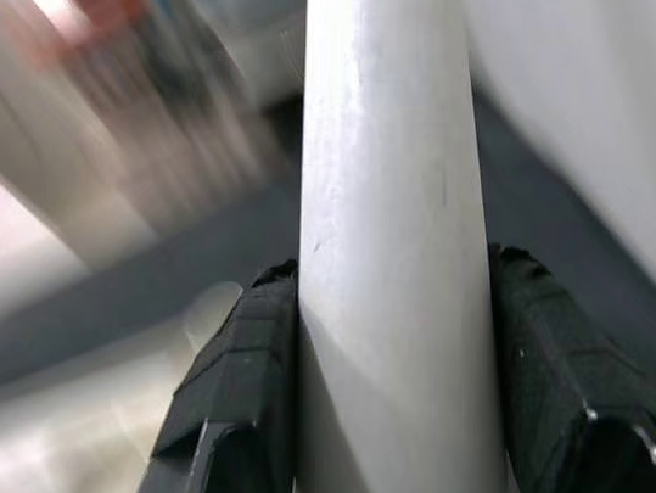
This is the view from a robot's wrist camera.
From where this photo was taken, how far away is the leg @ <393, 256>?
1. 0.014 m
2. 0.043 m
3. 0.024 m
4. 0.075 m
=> 4
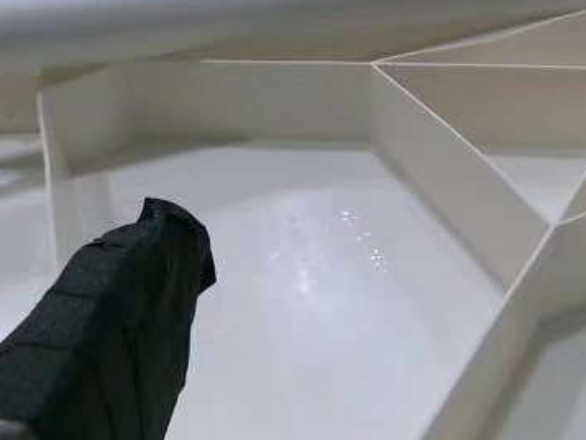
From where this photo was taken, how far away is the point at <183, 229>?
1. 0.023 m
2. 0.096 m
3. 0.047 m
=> 2
